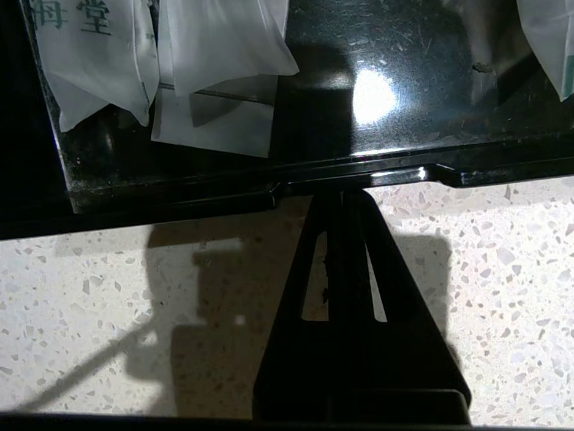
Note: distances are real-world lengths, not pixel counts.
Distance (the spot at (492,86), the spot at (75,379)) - 8 inches.
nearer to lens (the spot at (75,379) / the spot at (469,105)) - The spot at (469,105).
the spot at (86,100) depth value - 5 inches.
